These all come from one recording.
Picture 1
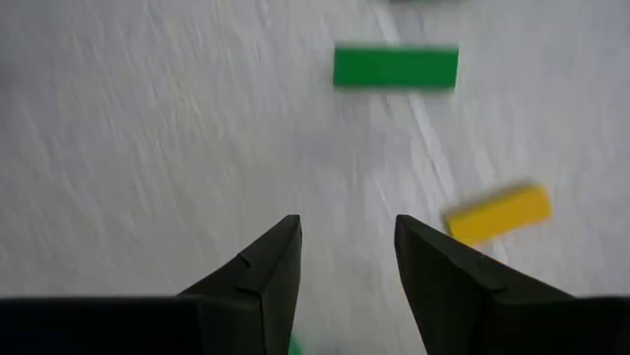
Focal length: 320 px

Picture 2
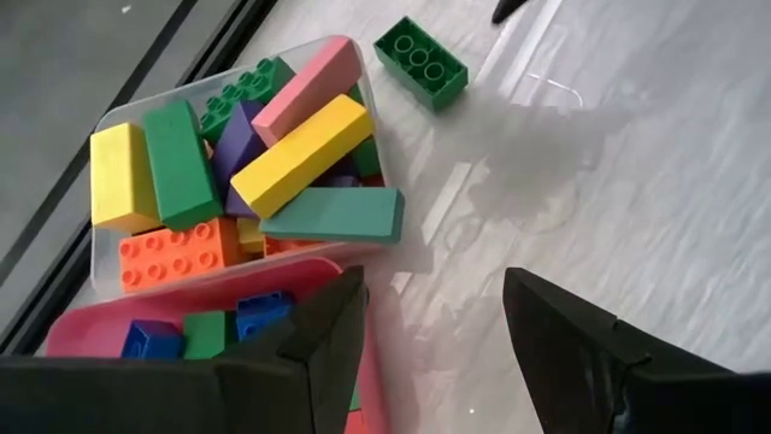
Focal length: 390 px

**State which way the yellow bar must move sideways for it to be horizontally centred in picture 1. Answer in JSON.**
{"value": "left"}

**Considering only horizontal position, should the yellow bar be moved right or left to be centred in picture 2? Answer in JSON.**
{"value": "right"}

